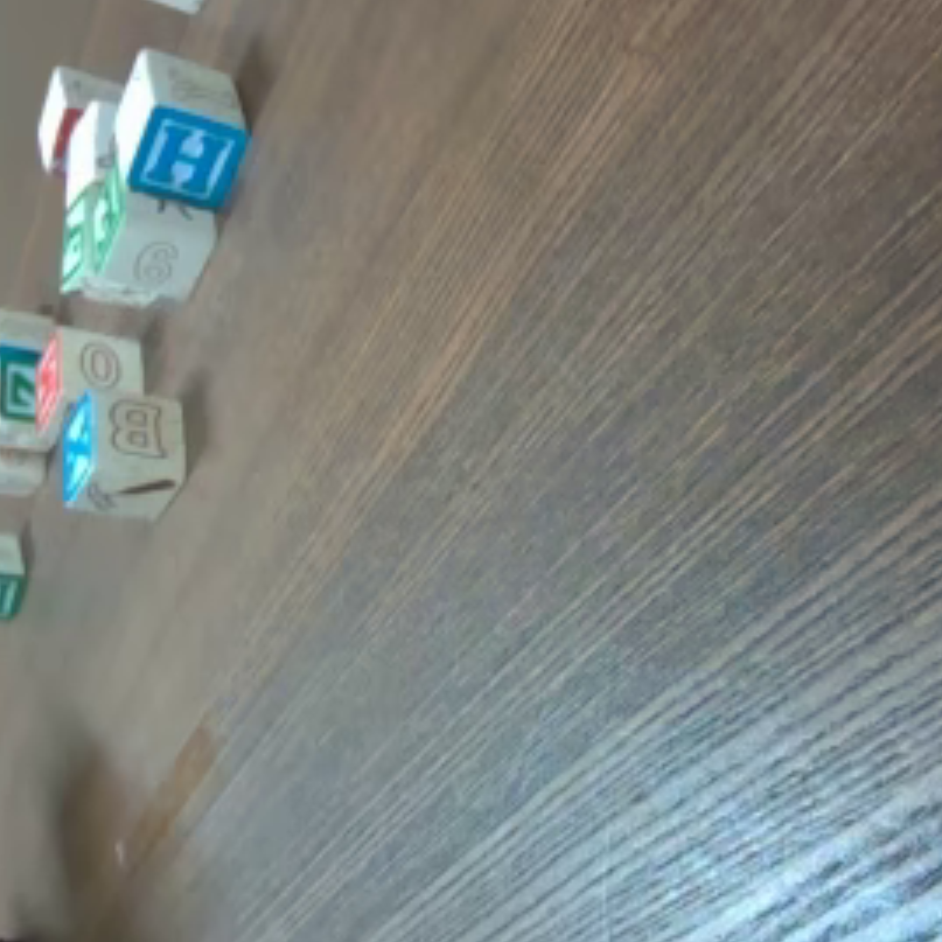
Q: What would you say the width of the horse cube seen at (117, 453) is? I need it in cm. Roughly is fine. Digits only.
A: 4
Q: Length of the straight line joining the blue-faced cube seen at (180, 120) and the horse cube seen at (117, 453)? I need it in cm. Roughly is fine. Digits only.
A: 10
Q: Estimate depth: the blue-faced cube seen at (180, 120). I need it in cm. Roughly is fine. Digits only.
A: 33
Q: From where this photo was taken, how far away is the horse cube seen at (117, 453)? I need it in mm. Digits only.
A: 347
